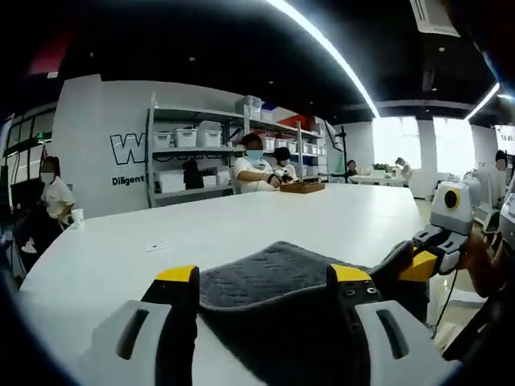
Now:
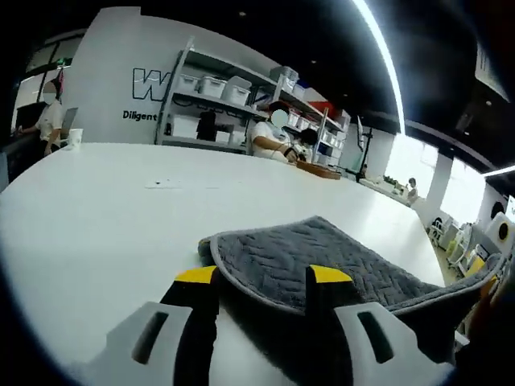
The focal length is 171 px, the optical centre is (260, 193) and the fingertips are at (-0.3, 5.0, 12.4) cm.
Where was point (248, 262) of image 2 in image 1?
[212, 288]
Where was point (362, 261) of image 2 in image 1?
[311, 271]
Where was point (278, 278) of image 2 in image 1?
[231, 295]
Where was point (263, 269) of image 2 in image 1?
[221, 291]
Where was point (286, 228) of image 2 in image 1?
[247, 259]
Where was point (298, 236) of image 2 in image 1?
[255, 263]
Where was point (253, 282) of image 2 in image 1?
[214, 299]
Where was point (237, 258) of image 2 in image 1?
[205, 287]
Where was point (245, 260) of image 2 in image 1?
[211, 287]
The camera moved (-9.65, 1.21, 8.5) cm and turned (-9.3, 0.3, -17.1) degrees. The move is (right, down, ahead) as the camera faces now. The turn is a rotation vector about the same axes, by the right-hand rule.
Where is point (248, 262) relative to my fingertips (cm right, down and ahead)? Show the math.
Match in image 1: (212, 288)
Lens distortion: too large to triangulate
Depth ≈ 15.9 cm
Right of the camera ≈ -1.2 cm
Down from the camera ≈ 6.9 cm
Offset = (right, down, depth) - fingertips = (-1.2, 6.9, 15.9) - (-0.3, 5.0, 12.4) = (-0.9, 1.9, 3.5) cm
Between the fingers? no
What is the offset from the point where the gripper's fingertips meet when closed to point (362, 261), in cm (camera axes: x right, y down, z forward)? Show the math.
Match in image 1: (311, 271)
Lens distortion: too large to triangulate
Depth ≈ 20.1 cm
Right of the camera ≈ 14.8 cm
Down from the camera ≈ 10.0 cm
Offset = (right, down, depth) - fingertips = (14.8, 10.0, 20.1) - (-0.3, 5.0, 12.4) = (15.1, 5.0, 7.7) cm
Between the fingers? no
